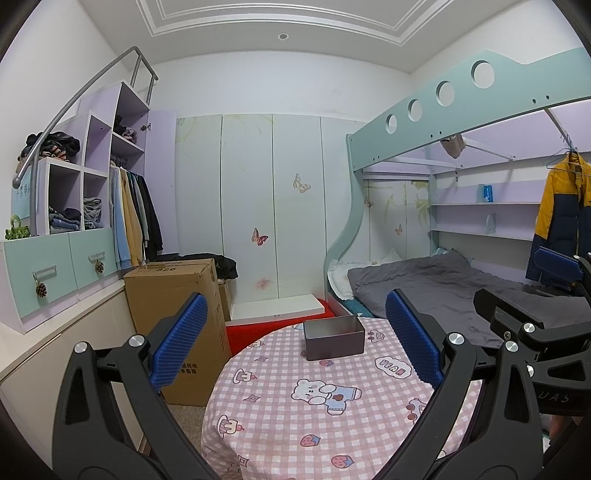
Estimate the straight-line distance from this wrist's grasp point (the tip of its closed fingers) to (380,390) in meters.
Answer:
0.387

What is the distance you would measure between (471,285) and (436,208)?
3.385ft

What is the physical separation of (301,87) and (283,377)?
78.94 inches

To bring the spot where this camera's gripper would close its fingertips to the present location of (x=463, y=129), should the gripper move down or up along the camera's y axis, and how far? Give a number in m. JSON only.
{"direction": "up", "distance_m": 0.430}

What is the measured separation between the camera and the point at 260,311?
58.43 inches

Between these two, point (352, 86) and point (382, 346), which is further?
point (352, 86)

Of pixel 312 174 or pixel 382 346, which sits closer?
pixel 382 346

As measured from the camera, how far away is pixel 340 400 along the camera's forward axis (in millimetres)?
332

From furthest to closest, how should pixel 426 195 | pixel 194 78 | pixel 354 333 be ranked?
pixel 426 195, pixel 194 78, pixel 354 333

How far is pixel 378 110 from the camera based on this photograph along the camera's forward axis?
1.878 metres

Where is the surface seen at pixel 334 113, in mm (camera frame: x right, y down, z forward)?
(325, -987, 1782)

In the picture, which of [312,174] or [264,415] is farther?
[312,174]

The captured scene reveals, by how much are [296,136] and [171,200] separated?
1063 mm

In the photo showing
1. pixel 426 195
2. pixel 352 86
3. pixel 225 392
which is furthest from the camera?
pixel 426 195

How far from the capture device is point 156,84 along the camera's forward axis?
4.659ft

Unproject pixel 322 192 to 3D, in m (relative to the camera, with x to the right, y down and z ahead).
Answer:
(0.199, -0.271, 1.766)

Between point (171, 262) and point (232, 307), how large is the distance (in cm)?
61.8

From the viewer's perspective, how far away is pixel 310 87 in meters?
1.729

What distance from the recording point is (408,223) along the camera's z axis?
1.940m

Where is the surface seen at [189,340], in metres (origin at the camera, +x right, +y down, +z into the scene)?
(-0.051, 0.054, 0.090)

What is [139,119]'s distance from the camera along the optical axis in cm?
132.6

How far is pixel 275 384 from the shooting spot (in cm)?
39.2

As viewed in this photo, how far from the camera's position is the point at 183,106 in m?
1.505

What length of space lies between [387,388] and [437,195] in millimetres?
2087

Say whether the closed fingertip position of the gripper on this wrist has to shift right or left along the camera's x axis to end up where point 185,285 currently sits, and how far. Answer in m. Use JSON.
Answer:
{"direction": "left", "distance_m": 0.491}

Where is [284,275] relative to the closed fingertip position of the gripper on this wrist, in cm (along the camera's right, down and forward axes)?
(-9.6, 33.2, 160.9)

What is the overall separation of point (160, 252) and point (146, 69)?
1648 millimetres
